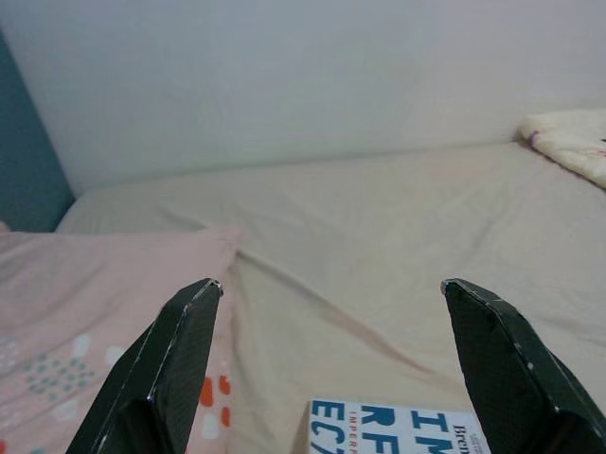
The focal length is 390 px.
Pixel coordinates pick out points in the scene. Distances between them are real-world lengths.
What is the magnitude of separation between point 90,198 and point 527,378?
105.3cm

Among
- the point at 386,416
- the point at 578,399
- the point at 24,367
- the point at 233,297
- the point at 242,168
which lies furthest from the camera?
the point at 242,168

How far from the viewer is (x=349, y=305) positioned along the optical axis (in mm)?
643

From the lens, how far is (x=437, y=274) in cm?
70.2

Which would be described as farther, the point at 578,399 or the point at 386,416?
the point at 386,416

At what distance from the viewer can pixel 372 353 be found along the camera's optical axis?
1.872ft

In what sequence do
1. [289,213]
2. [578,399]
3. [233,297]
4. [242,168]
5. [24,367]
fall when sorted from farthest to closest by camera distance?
[242,168], [289,213], [233,297], [24,367], [578,399]

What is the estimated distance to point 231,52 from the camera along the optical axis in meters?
0.886

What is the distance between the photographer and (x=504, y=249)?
2.502ft

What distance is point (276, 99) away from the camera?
3.166ft

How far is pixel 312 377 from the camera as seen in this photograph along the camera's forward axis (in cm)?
54.1

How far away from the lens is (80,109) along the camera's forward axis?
89.2 cm

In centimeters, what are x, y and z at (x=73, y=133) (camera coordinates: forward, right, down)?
(91.7, -55.3, -22.4)

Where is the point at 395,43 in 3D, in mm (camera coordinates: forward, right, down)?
(944, 219, -451)

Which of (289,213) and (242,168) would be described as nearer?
(289,213)

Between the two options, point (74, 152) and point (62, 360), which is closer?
point (62, 360)

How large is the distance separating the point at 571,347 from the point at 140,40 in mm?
991

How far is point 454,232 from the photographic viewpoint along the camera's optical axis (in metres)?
0.807

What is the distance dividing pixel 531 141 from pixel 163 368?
1288 millimetres

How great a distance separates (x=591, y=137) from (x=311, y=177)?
2.576ft

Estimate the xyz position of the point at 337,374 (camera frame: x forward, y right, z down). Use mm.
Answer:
(545, 45, 206)

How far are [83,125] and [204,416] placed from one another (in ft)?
2.560

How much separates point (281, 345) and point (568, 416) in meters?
0.549
